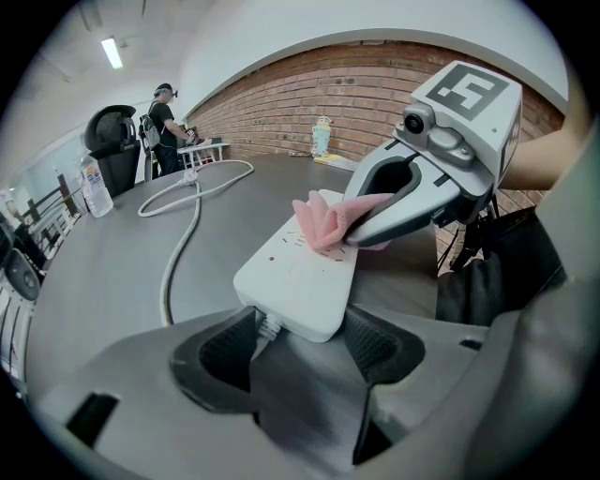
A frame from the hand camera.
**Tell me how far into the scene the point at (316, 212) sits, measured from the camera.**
approximately 14.7 cm

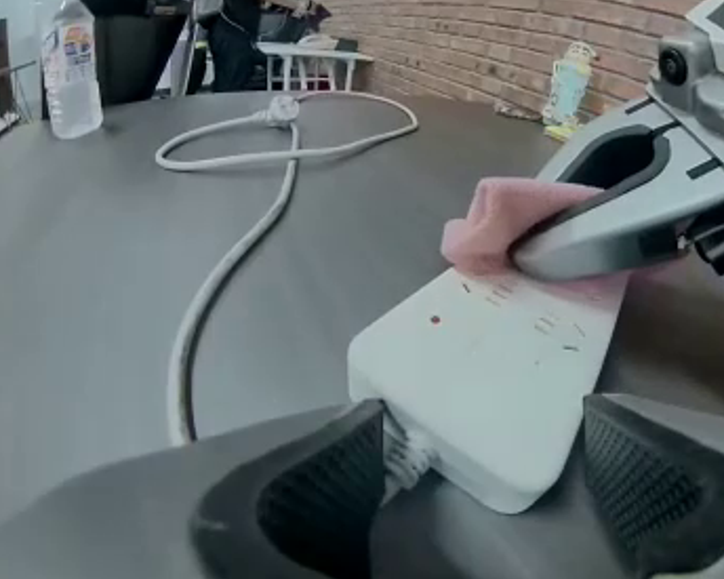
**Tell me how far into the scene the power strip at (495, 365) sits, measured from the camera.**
approximately 11.0 cm

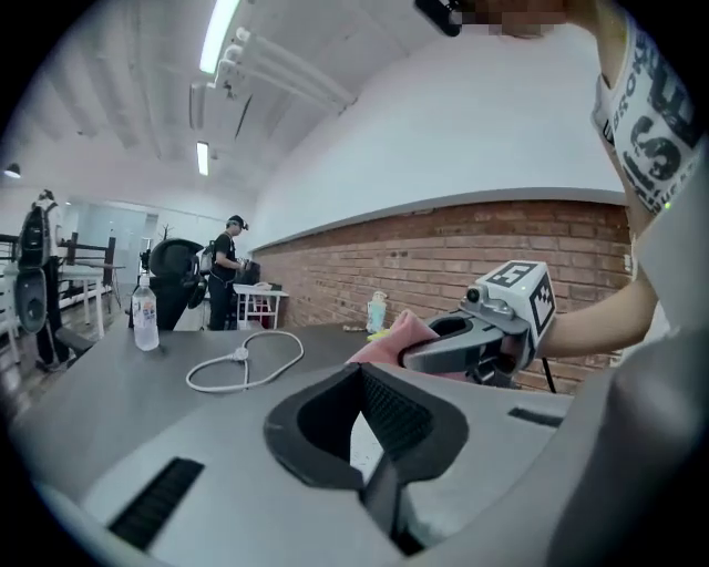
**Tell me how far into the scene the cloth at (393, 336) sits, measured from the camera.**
approximately 14.5 cm

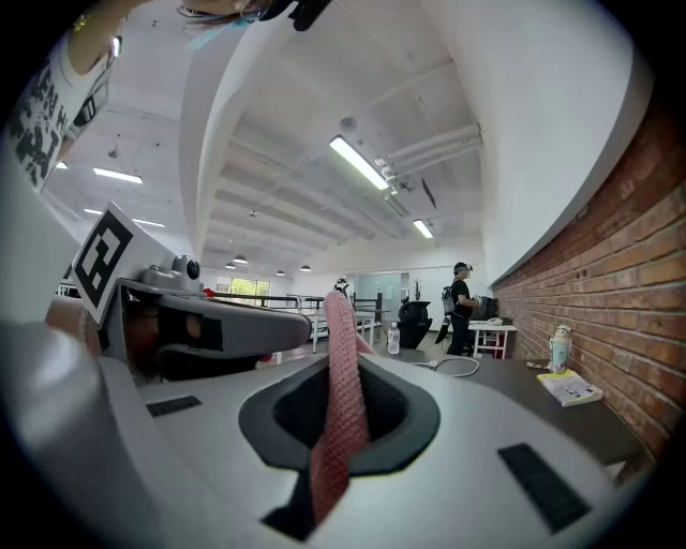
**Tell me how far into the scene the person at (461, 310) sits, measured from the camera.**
approximately 209.4 cm

